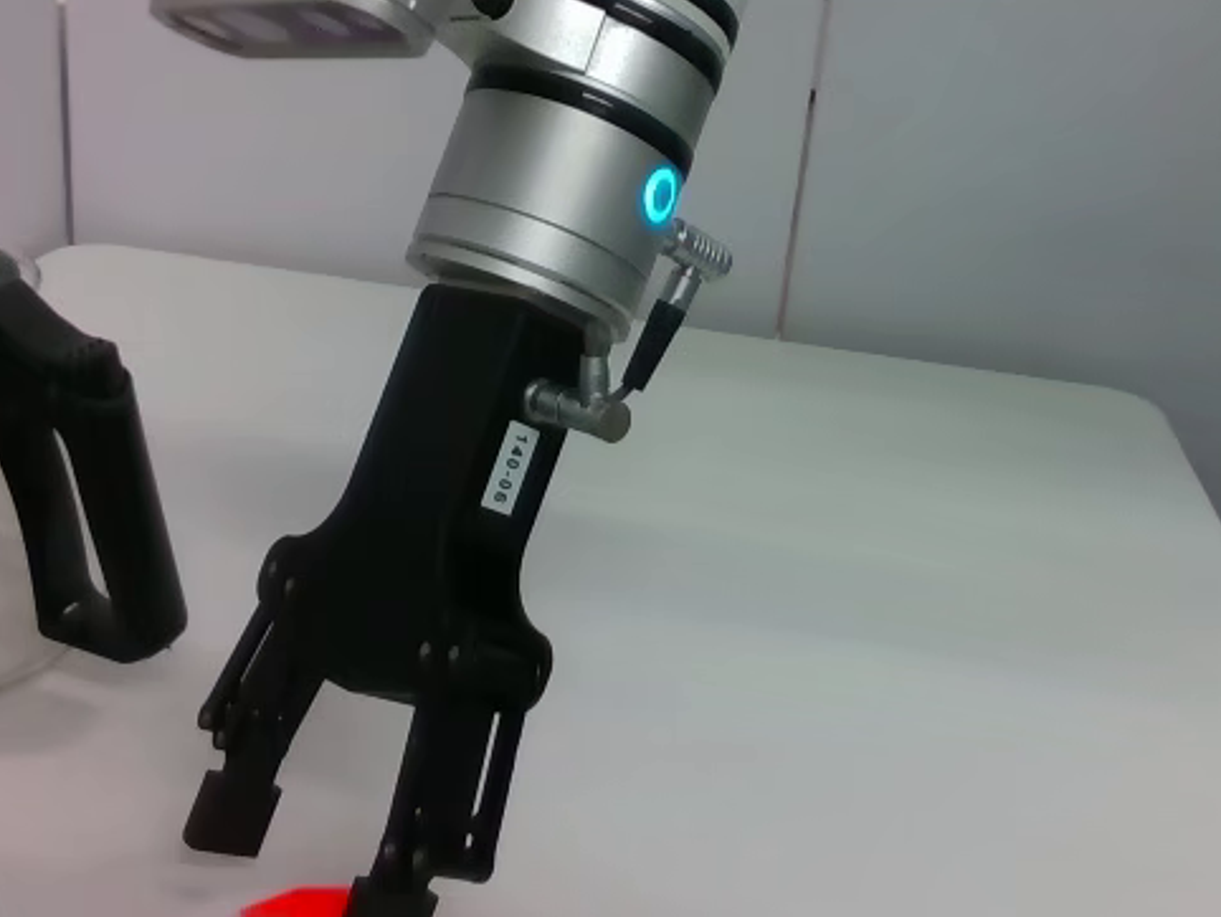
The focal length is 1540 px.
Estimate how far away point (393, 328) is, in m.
0.773
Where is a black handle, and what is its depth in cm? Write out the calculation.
Position in the image: (41, 383)
Edges: (13, 283), (135, 659)
Span in the image = √((135 - 13)² + (659 - 283)²) = 395 px
Physical span ≈ 10.9 cm
Distance = focal length × physical span / span in the image = 1540 × 10.9 / 395 = 42.5 cm
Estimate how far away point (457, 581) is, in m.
0.319
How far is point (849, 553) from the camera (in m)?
0.602
